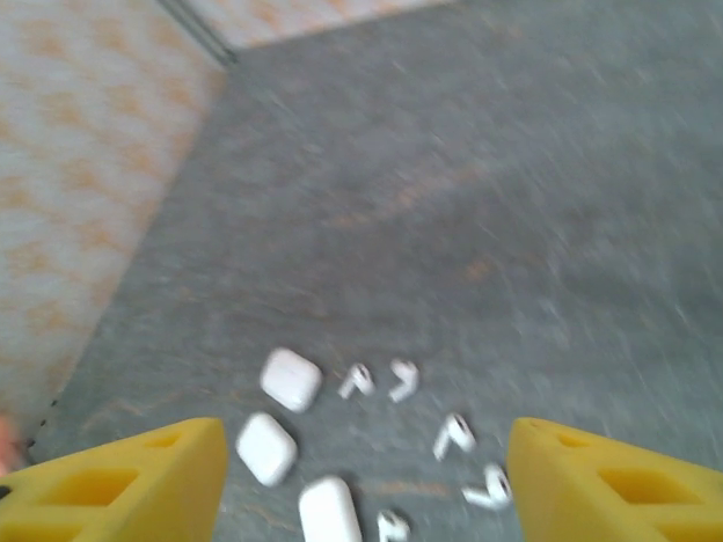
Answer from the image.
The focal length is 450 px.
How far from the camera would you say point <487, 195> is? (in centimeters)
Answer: Point <487, 195> sits about 39.6 cm away.
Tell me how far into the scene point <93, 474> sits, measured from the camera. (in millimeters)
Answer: The depth is 71 mm.
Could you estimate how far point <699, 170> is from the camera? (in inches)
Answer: Maybe 12.3 in.
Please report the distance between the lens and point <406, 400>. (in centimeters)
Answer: 35.9 cm, roughly.
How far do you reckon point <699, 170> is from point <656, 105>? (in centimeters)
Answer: Best guess: 6.9 cm.
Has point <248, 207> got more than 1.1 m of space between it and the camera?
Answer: Nope.
